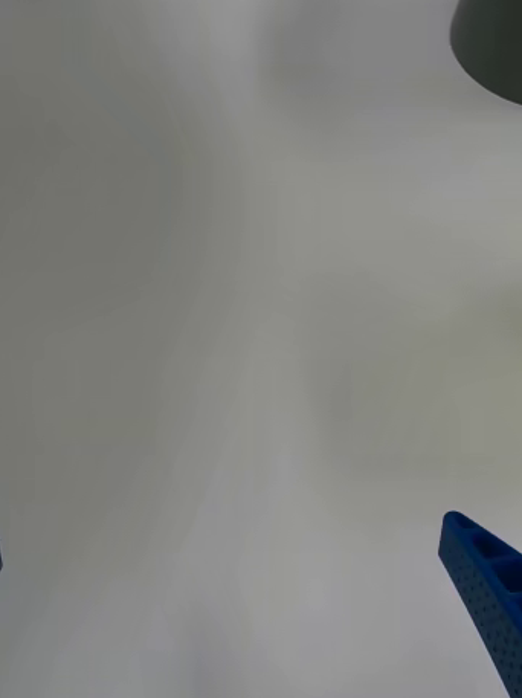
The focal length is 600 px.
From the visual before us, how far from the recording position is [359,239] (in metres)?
0.495

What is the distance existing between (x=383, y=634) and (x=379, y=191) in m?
0.345

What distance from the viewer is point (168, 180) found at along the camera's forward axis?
1.605 feet

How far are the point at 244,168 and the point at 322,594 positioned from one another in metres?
0.337

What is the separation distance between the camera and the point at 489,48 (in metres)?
0.562

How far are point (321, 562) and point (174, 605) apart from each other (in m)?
0.096

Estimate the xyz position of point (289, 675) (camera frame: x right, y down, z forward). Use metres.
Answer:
(0.017, 0.192, 0.349)

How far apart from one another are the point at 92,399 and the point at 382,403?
20.4 cm

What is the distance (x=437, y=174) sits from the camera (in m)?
0.537

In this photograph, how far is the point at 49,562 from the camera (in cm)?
35.3

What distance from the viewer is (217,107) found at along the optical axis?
0.532 m

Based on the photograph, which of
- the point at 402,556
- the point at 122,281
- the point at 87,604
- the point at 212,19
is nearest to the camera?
the point at 87,604

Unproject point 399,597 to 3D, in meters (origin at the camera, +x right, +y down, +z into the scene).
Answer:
(0.087, 0.158, 0.381)

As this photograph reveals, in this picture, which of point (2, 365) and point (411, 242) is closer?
point (2, 365)

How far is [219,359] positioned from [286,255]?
106 millimetres

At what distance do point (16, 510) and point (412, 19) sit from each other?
59.5cm

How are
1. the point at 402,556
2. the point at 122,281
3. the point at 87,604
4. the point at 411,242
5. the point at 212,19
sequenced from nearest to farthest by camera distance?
the point at 87,604 < the point at 402,556 < the point at 122,281 < the point at 411,242 < the point at 212,19

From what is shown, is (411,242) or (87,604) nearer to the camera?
(87,604)

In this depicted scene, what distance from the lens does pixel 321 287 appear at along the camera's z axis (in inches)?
18.49

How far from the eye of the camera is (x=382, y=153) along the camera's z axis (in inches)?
21.26

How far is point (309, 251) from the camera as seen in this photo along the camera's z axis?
0.483 meters

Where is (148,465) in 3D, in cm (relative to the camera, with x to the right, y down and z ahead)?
(-7.3, 7.6, 38.8)

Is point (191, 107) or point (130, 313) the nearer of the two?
point (130, 313)
